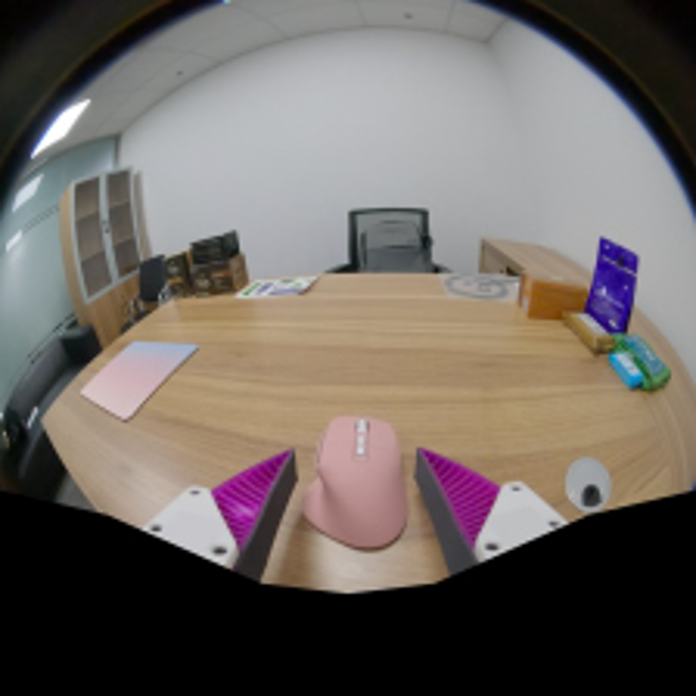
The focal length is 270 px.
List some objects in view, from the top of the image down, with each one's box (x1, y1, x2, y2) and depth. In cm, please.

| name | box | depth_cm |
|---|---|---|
| black mesh office chair | [326, 208, 451, 273] | 122.4 |
| brown cardboard box | [165, 252, 190, 280] | 70.1 |
| black mesh office chair | [121, 255, 171, 332] | 180.2 |
| brown cardboard box | [519, 273, 587, 320] | 41.4 |
| pink mouse pad | [81, 342, 199, 419] | 39.6 |
| pink computer mouse | [304, 416, 407, 547] | 16.7 |

